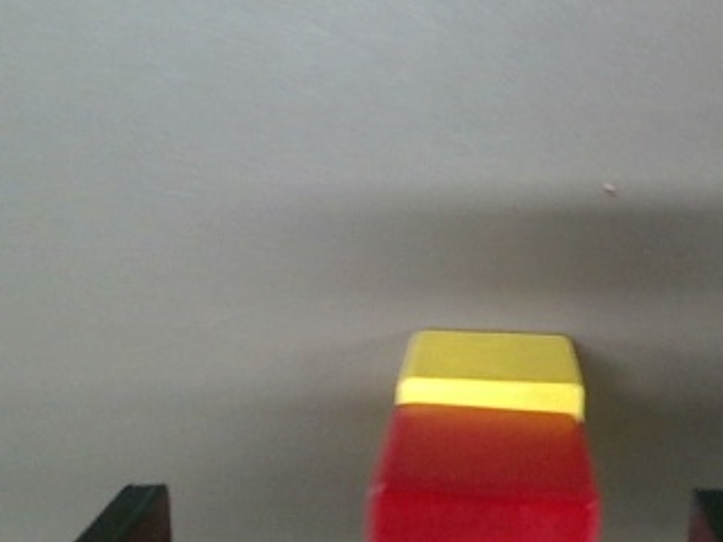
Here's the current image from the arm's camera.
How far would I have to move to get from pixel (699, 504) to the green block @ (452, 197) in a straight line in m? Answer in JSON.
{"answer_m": null}

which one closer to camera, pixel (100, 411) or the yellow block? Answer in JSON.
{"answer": "yellow block"}

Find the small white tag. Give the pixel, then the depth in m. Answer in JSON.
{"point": null, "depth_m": null}

